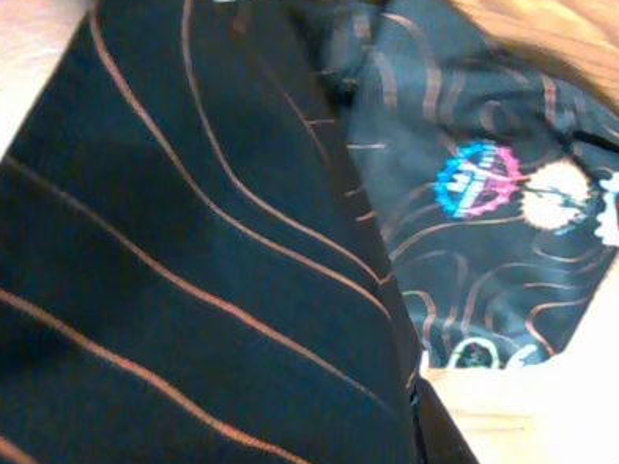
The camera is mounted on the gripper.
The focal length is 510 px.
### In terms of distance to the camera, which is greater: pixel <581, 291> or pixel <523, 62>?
Pixel <581, 291>

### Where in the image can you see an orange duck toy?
There isn't an orange duck toy in this view.

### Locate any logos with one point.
<526, 191>

